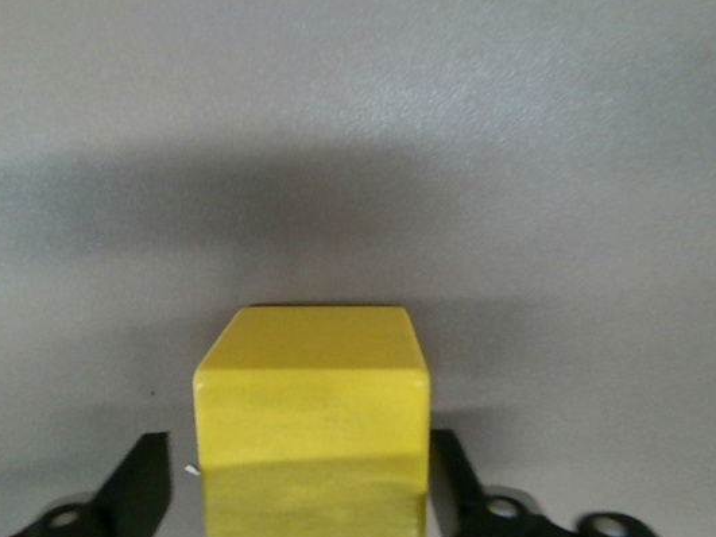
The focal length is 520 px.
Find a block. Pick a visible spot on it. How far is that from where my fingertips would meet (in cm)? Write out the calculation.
Where the fingertips would meet: at (299, 447), depth ≈ 16.4 cm
Block: at (313, 393), depth ≈ 11.5 cm
Forward = object depth − fingertip depth = 11.5 − 16.4 = -4.9 cm
Right of the fingertips ≈ 0.6 cm
Down from the fingertips ≈ -3.0 cm
Distance = √(forward² + right² + down²) = √((-4.9)² + 0.6² + (-3.0)²) = 5.8 cm
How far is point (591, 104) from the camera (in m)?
0.144
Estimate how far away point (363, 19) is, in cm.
14.2
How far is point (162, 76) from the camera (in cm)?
14.7
